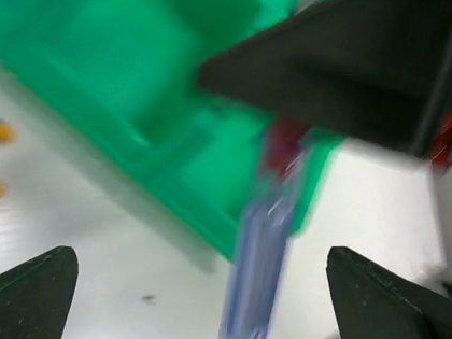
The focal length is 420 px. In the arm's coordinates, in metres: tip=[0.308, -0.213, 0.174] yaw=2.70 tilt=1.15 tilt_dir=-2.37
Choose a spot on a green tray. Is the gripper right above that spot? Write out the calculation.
Green tray: pixel (104, 28)
Going straight down, the gripper lands at: (52, 261)
Error right in the picture ≈ 0.029 m
Error up in the picture ≈ 0.182 m
Picture right, in the arm's axes = (cos(yaw), sin(yaw)) = (cos(2.70), sin(2.70)) = (-0.904, 0.427)
Picture up, in the arm's axes = (-sin(yaw), cos(yaw)) = (-0.427, -0.904)
Move = error right × picture right + error up × picture up = 0.029 × (-0.904, 0.427) + 0.182 × (-0.427, -0.904) = (-0.104, -0.152) m
Goal = tip + move = (0.308, -0.213) + (-0.104, -0.152) = (0.204, -0.365) m
Length of the move = √((-0.104)² + (-0.152)²) = 0.184 m
Lined up (within 0.02 m)? 0.184 ≥ 0.02, so no
